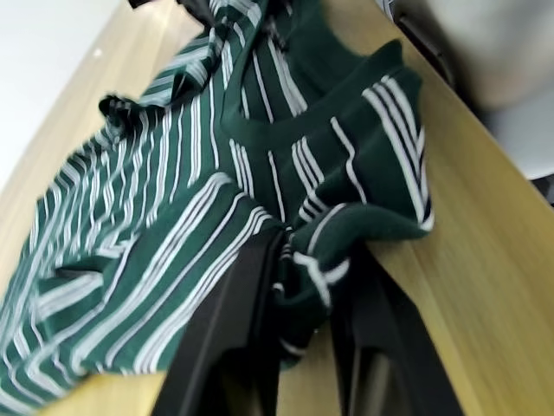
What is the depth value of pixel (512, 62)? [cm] ~13.3 centimetres
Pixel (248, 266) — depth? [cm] ~6.7 centimetres
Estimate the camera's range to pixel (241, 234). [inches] ~4.8 inches
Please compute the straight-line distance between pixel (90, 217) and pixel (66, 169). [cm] ~12.9 centimetres
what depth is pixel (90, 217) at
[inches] ~9.3 inches
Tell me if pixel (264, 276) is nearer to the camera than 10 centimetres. yes
